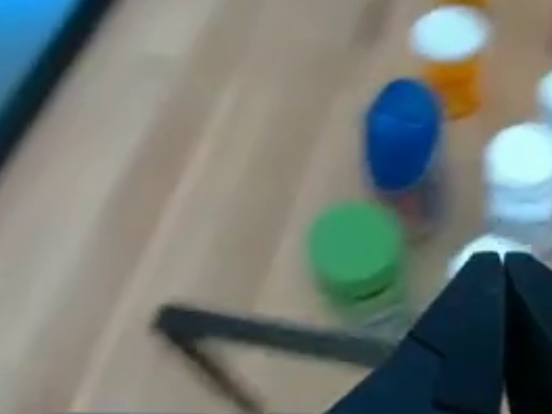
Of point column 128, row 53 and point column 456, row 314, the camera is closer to point column 456, row 314.
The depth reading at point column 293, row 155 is 22 in.
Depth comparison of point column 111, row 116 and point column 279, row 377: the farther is point column 111, row 116.
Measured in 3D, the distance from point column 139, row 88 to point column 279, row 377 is 12 in.
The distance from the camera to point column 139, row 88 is 25 in.
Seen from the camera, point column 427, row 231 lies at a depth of 16 in.
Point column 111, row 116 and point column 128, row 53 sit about 3 in from each other.
